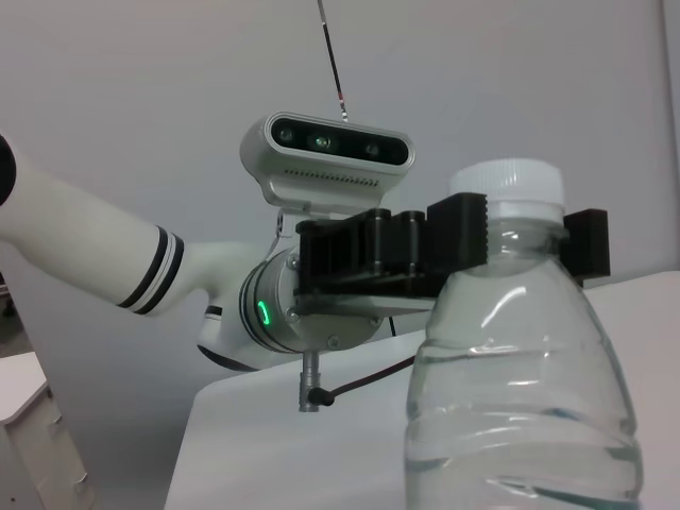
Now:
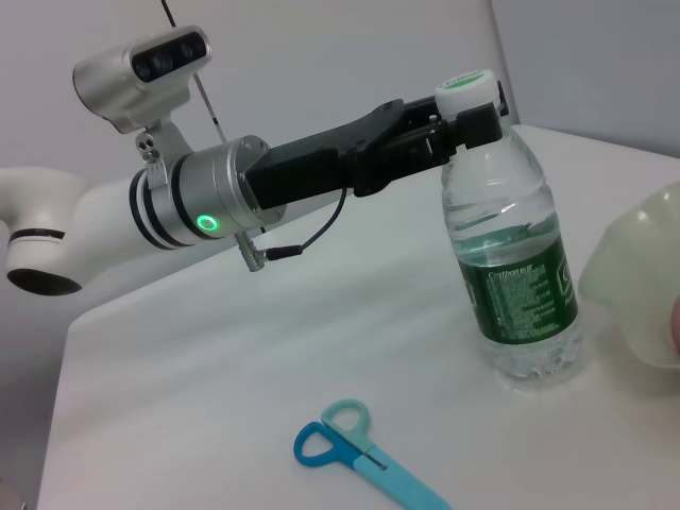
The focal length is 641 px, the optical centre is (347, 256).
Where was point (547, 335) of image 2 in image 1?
out of view
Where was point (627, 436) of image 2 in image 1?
out of view
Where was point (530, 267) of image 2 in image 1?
out of view
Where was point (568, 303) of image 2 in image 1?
out of view
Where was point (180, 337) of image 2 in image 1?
[296, 452]
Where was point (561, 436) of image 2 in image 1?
out of view
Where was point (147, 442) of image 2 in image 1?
out of view
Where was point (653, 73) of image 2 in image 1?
out of view
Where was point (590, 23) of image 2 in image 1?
out of view
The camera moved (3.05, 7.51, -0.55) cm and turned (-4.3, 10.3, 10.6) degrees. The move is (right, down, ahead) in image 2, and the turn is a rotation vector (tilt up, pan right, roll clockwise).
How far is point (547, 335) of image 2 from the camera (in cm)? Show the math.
In image 1: out of view, so can't triangulate
Depth by eye ≈ 36.1 cm
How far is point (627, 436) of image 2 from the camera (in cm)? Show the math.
In image 1: out of view, so can't triangulate
Depth by eye ≈ 32.4 cm
